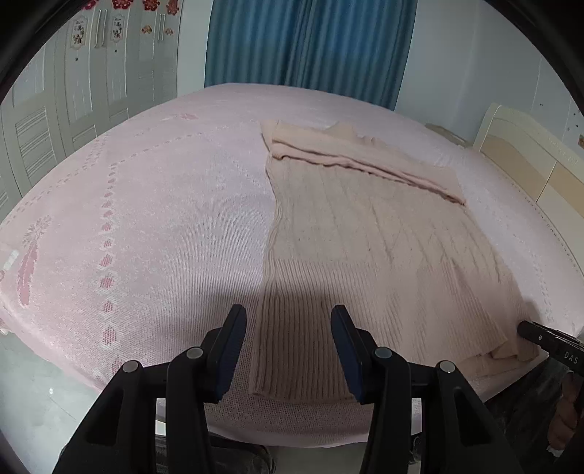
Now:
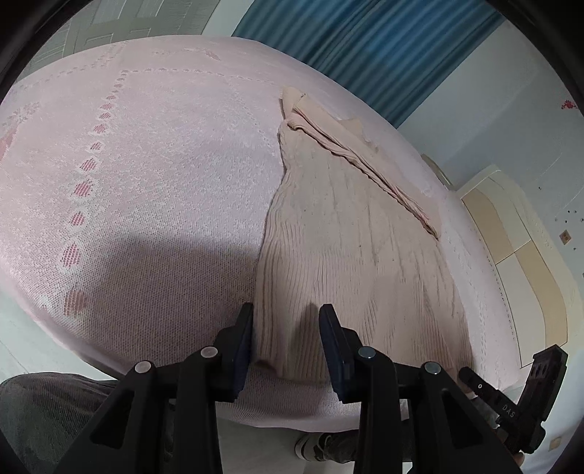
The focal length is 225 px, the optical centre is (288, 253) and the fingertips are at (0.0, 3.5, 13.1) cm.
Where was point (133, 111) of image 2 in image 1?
[129, 200]
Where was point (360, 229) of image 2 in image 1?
[367, 233]
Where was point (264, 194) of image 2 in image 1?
[259, 236]
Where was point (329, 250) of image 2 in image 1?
[334, 268]
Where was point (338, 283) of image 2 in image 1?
[349, 298]
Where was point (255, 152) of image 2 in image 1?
[246, 198]
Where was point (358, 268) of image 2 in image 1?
[372, 274]
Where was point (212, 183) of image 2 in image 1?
[209, 244]
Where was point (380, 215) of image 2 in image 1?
[388, 209]
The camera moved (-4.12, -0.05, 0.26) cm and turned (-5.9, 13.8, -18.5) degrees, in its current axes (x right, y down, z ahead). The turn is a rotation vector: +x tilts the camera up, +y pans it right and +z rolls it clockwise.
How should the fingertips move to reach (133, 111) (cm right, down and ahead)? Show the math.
In image 1: (129, 200)
Lens distortion: too large to triangulate
Estimated depth ≈ 15.0 cm
Right of the camera ≈ -15.6 cm
Down from the camera ≈ -14.3 cm
From the fingertips = (right, down, depth) − fingertips = (-15.6, -14.3, 15.0) − (0.0, 3.5, 13.1) = (-15.6, -17.8, 1.9) cm
If I closed now, would that point be between the fingertips? no
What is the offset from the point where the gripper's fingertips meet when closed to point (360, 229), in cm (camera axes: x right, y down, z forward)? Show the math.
In image 1: (367, 233)
Lens distortion: small
Without the rotation = (367, 233) rotated by (5.9, -13.8, 18.5) degrees = (317, 228)
Shift in x = 317 − 360 = -43 px
Pixels from centre = 317 − 288 = 29 px
Depth = (focal length × move right − pixels from centre × move ahead) / shift = (225 × (-4.12) − 29 × 0.26) / (-43) = (-927 − 7.54) / (-43) = -934.54 / (-43) = 21.7 cm
Right of the camera ≈ 7.2 cm
Down from the camera ≈ -2.4 cm
From the fingertips = (right, down, depth) − fingertips = (7.2, -2.4, 21.7) − (0.0, 3.5, 13.1) = (7.2, -5.9, 8.6) cm
If I closed now, would that point be between the fingertips? no
